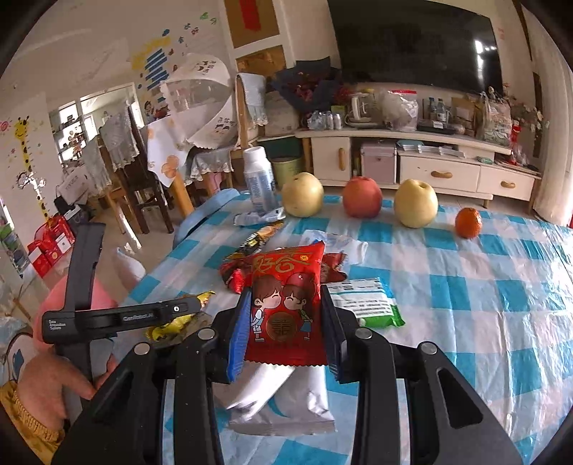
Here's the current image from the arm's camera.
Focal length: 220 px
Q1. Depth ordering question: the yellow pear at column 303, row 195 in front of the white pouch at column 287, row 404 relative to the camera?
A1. No

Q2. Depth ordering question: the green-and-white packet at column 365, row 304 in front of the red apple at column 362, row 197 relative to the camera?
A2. Yes

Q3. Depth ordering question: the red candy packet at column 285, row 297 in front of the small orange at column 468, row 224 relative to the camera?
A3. Yes

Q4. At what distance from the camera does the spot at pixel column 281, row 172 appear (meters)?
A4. 1.540 m

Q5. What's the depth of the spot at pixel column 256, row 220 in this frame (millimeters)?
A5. 391 mm

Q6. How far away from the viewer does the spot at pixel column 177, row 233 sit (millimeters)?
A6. 445 mm

